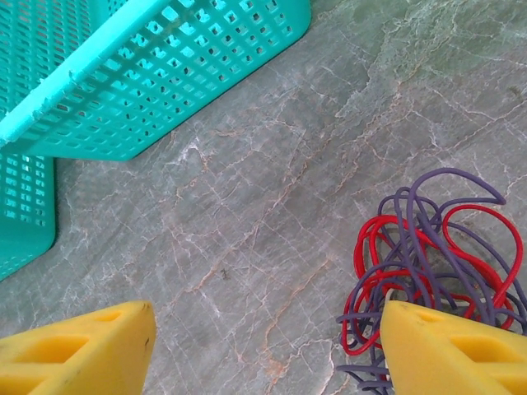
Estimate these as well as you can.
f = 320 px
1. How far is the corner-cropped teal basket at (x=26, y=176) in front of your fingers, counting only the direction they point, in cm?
20.2 cm.
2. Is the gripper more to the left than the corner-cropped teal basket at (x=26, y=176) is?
No.
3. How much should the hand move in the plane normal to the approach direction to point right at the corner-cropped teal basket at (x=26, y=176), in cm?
Left 22.1 cm and down 4.1 cm.
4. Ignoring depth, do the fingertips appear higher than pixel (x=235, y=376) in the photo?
Yes.
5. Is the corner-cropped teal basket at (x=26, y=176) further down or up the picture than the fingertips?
Up.
